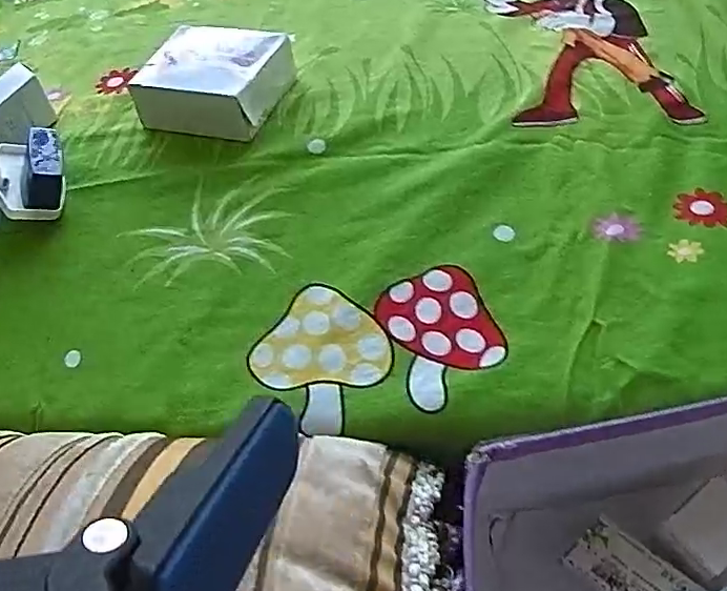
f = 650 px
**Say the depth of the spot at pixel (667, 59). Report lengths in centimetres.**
37.0

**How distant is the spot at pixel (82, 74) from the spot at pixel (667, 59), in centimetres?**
43.2

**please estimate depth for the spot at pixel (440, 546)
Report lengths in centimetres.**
23.1

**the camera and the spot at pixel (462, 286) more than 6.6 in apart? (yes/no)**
Yes

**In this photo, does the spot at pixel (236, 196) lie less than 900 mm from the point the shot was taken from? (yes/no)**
Yes

